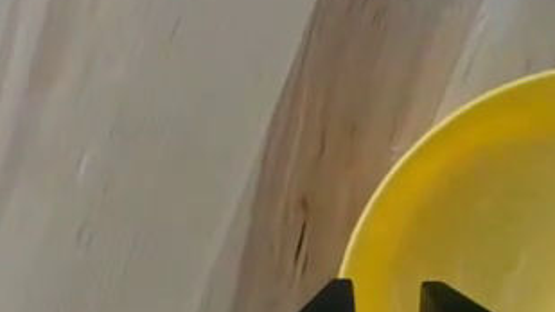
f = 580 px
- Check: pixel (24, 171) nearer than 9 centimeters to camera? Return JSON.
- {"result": false}
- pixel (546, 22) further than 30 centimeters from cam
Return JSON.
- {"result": false}
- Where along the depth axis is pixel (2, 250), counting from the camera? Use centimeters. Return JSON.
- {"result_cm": 18.2}
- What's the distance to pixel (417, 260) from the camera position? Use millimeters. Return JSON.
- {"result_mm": 165}
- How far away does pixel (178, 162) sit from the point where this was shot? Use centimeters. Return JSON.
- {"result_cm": 17.6}
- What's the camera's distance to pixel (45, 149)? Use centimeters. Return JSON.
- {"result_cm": 18.0}
